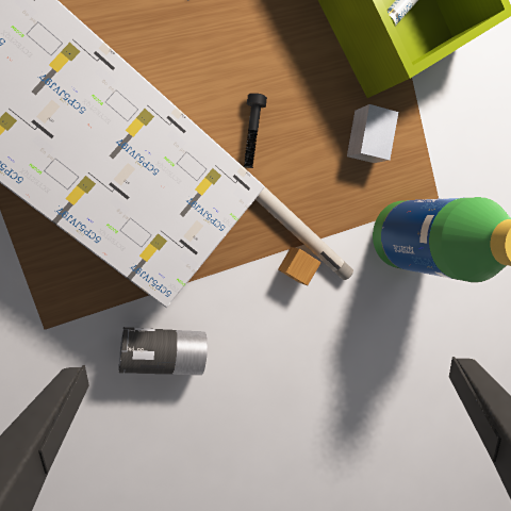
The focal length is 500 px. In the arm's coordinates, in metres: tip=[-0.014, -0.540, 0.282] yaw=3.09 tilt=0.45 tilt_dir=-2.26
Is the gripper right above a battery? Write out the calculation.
Battery: pixel (163, 351)
Spot straight below the gripper: (177, 274)
Gap right in the image ≈ -0.009 m
Gap up in the image ≈ -0.059 m
Image right, in the arm's axes = (cos(yaw), sin(yaw)) = (cos(3.09), sin(3.09)) = (-0.999, 0.052)
Image up, in the arm's axes = (-sin(yaw), cos(yaw)) = (-0.052, -0.999)
Move = gap right × image right + gap up × image up = -0.009 × (-0.999, 0.052) + (-0.059) × (-0.052, -0.999) = (0.012, 0.058) m
Target = tip + move = (-0.014, -0.540) + (0.012, 0.058) = (-0.002, -0.482) m
Distance to move = √(0.012² + 0.058²) = 0.059 m
Lined up (within 0.02 m)? 0.059 ≥ 0.02, so no
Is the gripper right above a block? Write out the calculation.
Block: pixel (299, 265)
Spot straight below the gripper: (177, 274)
Gap right in the image ≈ 0.099 m
Gap up in the image ≈ -0.003 m
Image right, in the arm's axes = (cos(yaw), sin(yaw)) = (cos(3.09), sin(3.09)) = (-0.999, 0.052)
Image up, in the arm's axes = (-sin(yaw), cos(yaw)) = (-0.052, -0.999)
Move = gap right × image right + gap up × image up = 0.099 × (-0.999, 0.052) + (-0.003) × (-0.052, -0.999) = (-0.099, 0.008) m
Target = tip + move = (-0.014, -0.540) + (-0.099, 0.008) = (-0.113, -0.532) m
Distance to move = √((-0.099)² + 0.008²) = 0.099 m
Lined up (within 0.02 m)? 0.099 ≥ 0.02, so no
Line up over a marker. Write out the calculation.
Marker: pixel (305, 234)
Spot straight below the gripper: (177, 274)
Gap right in the image ≈ 0.108 m
Gap up in the image ≈ 0.022 m
Image right, in the arm's axes = (cos(yaw), sin(yaw)) = (cos(3.09), sin(3.09)) = (-0.999, 0.052)
Image up, in the arm's axes = (-sin(yaw), cos(yaw)) = (-0.052, -0.999)
Move = gap right × image right + gap up × image up = 0.108 × (-0.999, 0.052) + 0.022 × (-0.052, -0.999) = (-0.109, -0.016) m
Target = tip + move = (-0.014, -0.540) + (-0.109, -0.016) = (-0.123, -0.556) m
Distance to move = √((-0.109)² + (-0.016)²) = 0.110 m
Lined up before the move (within 0.02 m)? 0.110 ≥ 0.02, so no
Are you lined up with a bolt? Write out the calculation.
Bolt: pixel (253, 126)
Spot straight below the gripper: (177, 274)
Gap right in the image ≈ 0.067 m
Gap up in the image ≈ 0.107 m
Image right, in the arm's axes = (cos(yaw), sin(yaw)) = (cos(3.09), sin(3.09)) = (-0.999, 0.052)
Image up, in the arm's axes = (-sin(yaw), cos(yaw)) = (-0.052, -0.999)
Move = gap right × image right + gap up × image up = 0.067 × (-0.999, 0.052) + 0.107 × (-0.052, -0.999) = (-0.072, -0.103) m
Target = tip + move = (-0.014, -0.540) + (-0.072, -0.103) = (-0.086, -0.643) m
Distance to move = √((-0.072)² + (-0.103)²) = 0.126 m
Lined up (within 0.02 m)? 0.126 ≥ 0.02, so no
